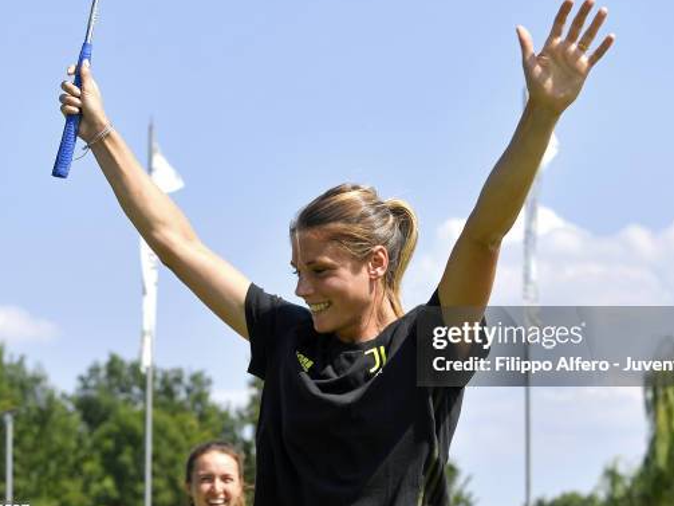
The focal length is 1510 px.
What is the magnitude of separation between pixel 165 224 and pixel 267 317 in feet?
1.40

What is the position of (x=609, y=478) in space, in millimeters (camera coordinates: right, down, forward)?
(1788, 1480, 9897)

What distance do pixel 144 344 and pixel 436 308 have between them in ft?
77.8

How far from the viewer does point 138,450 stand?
6821 cm

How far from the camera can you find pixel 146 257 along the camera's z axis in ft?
84.0

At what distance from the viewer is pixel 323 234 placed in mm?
3889

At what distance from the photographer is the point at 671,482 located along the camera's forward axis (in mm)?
10668

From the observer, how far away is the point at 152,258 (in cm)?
2556

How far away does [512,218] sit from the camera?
3.68 meters

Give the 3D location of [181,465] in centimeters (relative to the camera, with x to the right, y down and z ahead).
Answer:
(-710, 967, 6883)

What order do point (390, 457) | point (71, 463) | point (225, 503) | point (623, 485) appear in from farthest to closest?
point (71, 463)
point (623, 485)
point (225, 503)
point (390, 457)

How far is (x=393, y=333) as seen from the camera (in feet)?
12.8

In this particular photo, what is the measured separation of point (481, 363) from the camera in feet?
12.4

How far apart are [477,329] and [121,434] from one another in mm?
66877

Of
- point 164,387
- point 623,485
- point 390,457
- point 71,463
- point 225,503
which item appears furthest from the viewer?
point 164,387

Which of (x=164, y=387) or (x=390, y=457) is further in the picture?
(x=164, y=387)

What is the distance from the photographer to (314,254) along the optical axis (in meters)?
3.88

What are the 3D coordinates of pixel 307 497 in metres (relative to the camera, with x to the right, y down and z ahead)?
(-0.07, 0.60, 3.72)

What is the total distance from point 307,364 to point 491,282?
545 millimetres

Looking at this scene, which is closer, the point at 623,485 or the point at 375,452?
the point at 375,452

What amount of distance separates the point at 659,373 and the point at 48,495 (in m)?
53.5

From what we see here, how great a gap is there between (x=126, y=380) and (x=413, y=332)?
76.9 meters

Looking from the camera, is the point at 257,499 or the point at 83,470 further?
the point at 83,470
